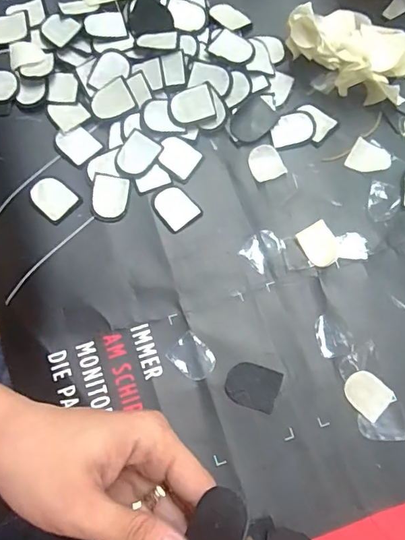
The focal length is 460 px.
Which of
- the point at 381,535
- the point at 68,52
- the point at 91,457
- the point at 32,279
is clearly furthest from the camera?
the point at 68,52

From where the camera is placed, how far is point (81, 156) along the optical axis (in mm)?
345

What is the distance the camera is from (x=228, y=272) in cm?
32.4

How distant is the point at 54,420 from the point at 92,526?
0.170 ft

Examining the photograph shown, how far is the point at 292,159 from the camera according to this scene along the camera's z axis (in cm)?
34.2

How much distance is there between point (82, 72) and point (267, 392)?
27.2 centimetres

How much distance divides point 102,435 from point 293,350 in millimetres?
142

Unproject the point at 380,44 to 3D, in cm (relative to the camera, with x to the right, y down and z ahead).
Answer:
(13.1, -16.5, 34.0)

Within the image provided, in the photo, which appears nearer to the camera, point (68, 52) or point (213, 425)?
point (213, 425)

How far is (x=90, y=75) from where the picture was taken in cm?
35.4

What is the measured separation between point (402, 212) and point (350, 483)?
0.187 metres

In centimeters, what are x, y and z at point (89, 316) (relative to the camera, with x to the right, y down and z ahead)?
(-7.7, 3.2, 31.3)

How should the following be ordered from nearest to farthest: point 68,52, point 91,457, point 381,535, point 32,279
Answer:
point 91,457
point 381,535
point 32,279
point 68,52

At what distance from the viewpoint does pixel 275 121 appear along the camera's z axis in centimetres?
34.8

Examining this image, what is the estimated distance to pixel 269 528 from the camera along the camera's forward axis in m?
0.278

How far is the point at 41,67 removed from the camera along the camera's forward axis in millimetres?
354

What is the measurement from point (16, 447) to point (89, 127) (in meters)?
0.235

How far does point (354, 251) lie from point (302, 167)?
0.238 feet

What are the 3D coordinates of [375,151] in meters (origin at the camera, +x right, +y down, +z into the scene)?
(0.126, -0.087, 0.337)

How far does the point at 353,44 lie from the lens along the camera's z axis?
34.5 centimetres

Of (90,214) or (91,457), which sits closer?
(91,457)

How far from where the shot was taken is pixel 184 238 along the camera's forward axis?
0.330 metres

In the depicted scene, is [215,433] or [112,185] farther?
[112,185]
